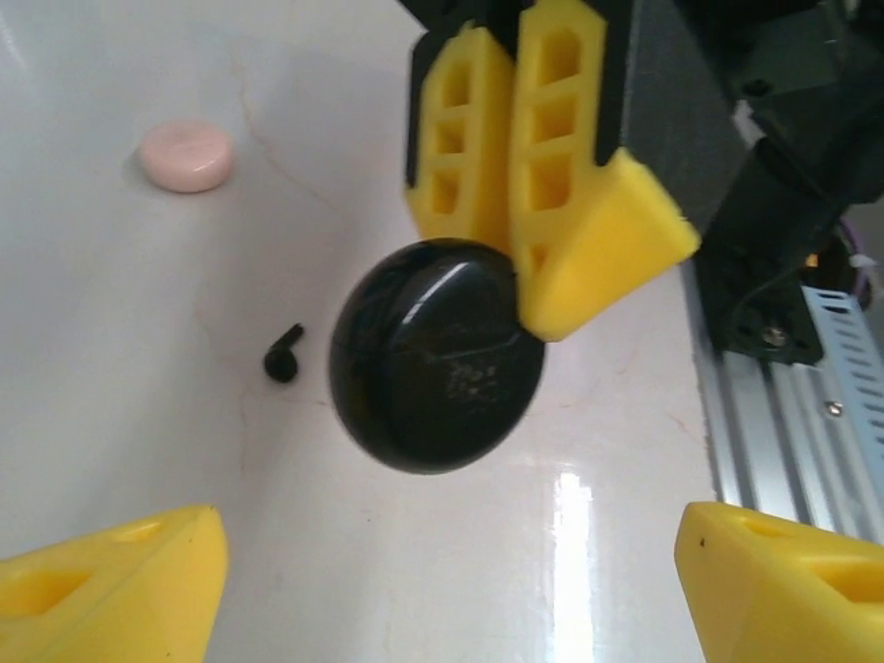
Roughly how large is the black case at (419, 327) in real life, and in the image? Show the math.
Real size ~ 4.3 cm
Edge pixels: (390, 256), (474, 460)
Size in the image = sqrt((474 - 390)**2 + (460 - 256)**2) = 221 px
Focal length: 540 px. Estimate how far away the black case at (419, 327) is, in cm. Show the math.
Distance = focal length * real size / size in the image = 540 * 4.3 / 221 = 10.5 cm
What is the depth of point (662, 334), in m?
0.32
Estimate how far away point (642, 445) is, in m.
0.27
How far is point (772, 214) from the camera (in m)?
0.32
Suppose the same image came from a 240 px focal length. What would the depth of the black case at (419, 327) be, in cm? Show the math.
Distance = focal length * real size / size in the image = 240 * 4.3 / 221 = 4.7 cm
